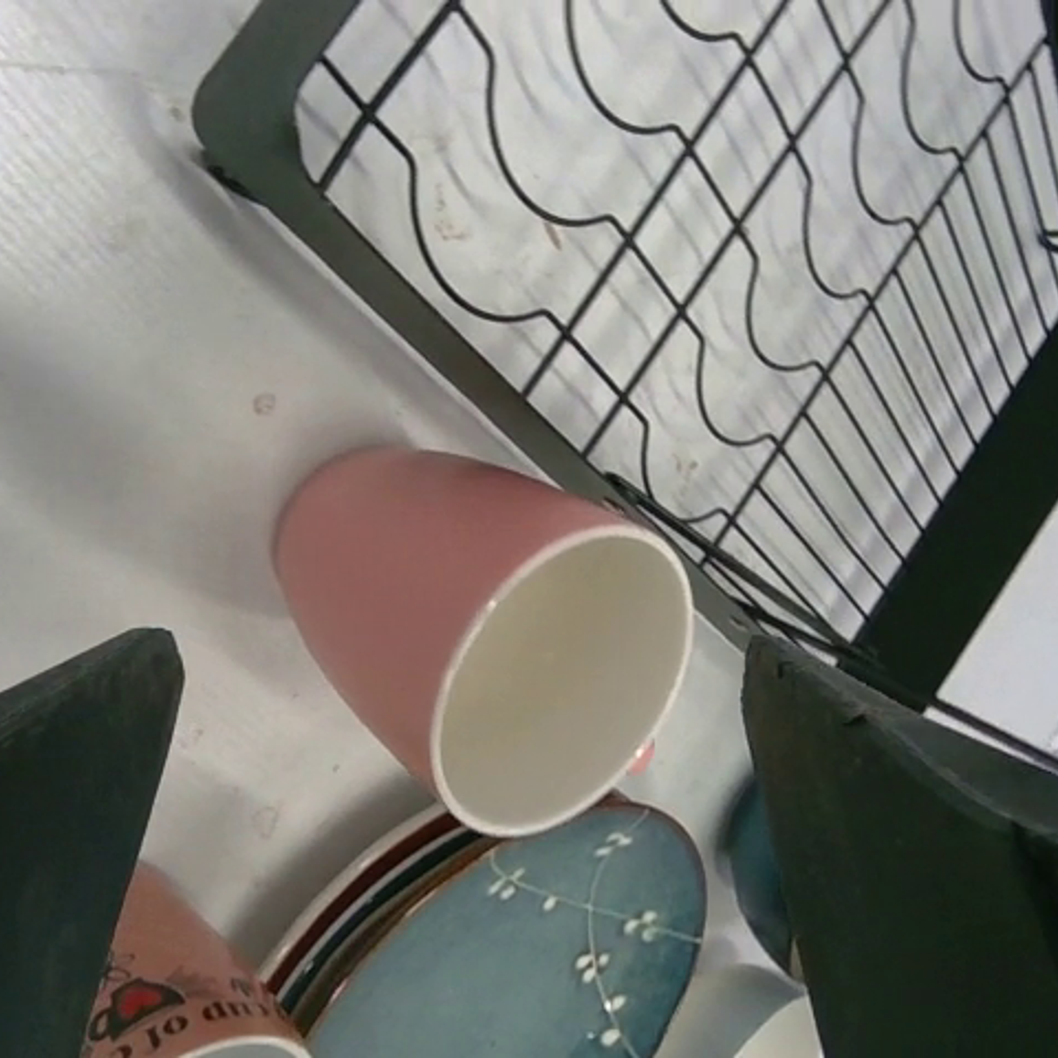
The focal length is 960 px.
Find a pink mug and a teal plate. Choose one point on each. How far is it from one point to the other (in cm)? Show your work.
Pink mug: pixel (486, 596), depth ~ 20.2 cm
Teal plate: pixel (532, 964), depth ~ 38.0 cm
Difference in the image plane ~ 15.9 cm
Depth difference = 38.0 - 20.2 = 17.8 cm
Straight-line distance = sqrt(difference in the image plane**2 + depth difference**2) = sqrt(15.9**2 + 17.8**2) = 23.9 cm
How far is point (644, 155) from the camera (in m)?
0.32
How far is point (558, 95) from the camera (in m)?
0.29
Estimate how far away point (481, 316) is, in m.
0.30
